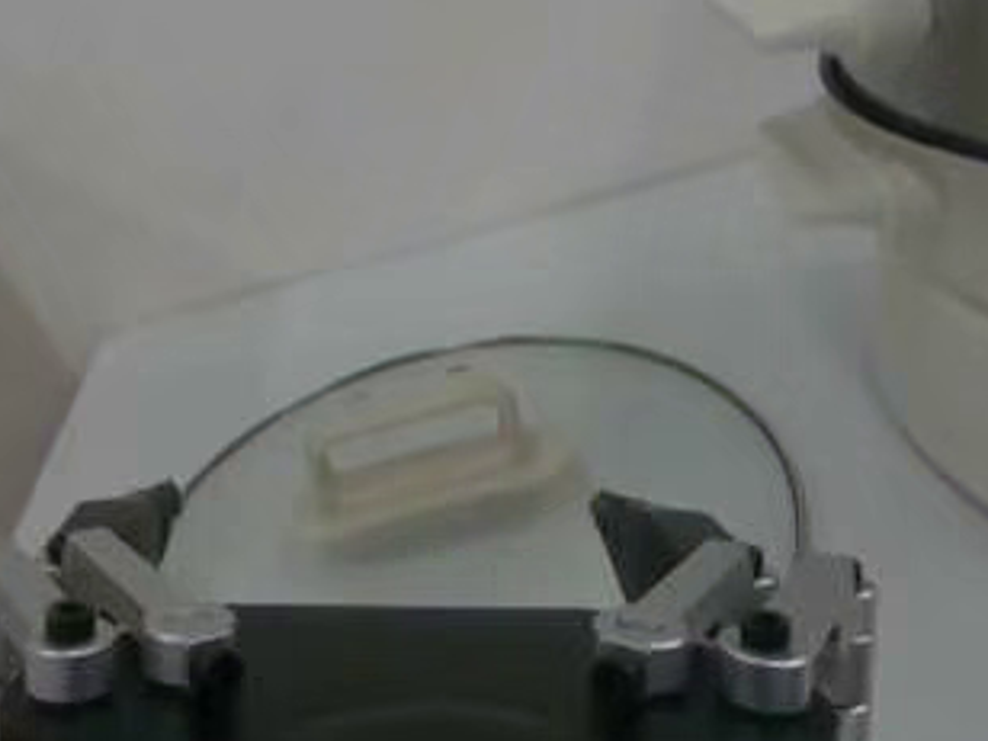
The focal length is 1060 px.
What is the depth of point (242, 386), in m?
0.59
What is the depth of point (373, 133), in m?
0.66
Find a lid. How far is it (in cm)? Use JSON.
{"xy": [402, 495], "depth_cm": 40.3}
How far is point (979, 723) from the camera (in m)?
0.30
